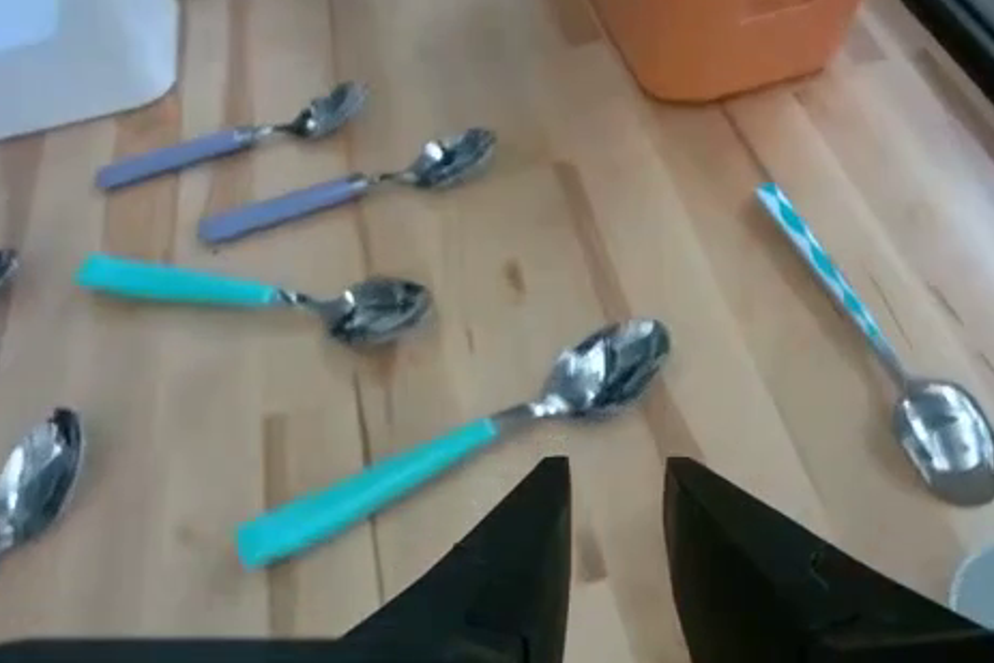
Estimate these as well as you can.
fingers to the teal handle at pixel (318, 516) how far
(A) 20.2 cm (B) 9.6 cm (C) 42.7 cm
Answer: A
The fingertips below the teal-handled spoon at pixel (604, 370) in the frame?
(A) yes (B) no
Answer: A
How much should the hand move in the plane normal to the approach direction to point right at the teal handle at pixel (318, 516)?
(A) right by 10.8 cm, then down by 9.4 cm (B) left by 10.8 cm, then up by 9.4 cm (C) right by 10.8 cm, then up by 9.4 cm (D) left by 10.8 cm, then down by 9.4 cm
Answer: D
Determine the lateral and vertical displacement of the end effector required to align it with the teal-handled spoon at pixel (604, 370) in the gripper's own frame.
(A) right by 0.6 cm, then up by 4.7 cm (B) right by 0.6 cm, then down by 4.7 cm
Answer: B
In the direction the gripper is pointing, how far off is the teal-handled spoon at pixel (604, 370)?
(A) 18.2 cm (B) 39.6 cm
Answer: A
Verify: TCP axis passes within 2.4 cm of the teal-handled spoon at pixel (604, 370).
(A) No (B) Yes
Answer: A
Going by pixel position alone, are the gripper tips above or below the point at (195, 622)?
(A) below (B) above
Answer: B
